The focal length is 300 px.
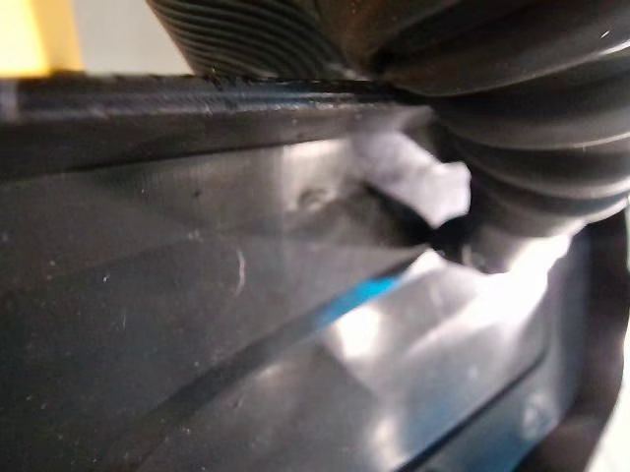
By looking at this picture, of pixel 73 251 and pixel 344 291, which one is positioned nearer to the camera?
pixel 73 251

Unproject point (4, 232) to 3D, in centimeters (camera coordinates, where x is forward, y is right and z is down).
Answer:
(6.2, -6.8, -0.2)

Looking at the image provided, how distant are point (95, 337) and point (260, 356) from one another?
45 millimetres

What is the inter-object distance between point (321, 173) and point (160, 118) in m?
0.053

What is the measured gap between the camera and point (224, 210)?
8.3 centimetres

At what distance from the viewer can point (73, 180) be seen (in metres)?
0.067

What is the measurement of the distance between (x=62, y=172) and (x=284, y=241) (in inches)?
2.18

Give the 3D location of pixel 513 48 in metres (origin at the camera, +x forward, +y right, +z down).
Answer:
(0.074, 0.047, -0.049)

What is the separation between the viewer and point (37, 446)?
72 mm

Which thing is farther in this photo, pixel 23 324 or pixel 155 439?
pixel 155 439

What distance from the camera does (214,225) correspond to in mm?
82

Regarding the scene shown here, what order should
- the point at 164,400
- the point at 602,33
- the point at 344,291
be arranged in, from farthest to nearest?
the point at 344,291, the point at 164,400, the point at 602,33

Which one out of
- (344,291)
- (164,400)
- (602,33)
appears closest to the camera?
(602,33)

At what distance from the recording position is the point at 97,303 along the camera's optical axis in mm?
73

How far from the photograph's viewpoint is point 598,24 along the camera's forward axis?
6.3cm

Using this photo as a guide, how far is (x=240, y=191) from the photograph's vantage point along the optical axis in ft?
0.275

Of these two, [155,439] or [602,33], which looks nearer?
[602,33]

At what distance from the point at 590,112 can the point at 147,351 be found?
0.449ft

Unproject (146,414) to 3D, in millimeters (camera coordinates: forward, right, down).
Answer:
(84, -50, 48)

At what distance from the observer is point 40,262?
0.066 meters

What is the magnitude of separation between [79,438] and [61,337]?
0.094 feet

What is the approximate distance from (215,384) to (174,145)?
0.071m

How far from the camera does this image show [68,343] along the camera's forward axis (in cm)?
7.1
